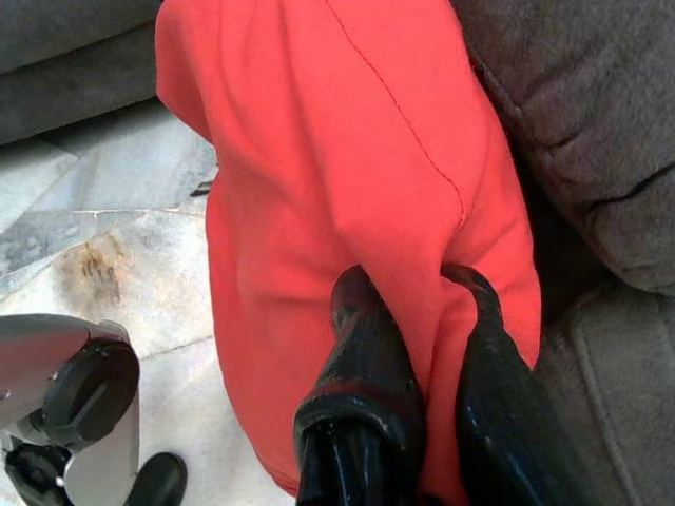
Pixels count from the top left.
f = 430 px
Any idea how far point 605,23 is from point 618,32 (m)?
0.004 meters
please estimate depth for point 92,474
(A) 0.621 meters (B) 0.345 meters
(B) 0.345 meters
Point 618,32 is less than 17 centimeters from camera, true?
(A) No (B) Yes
(B) Yes
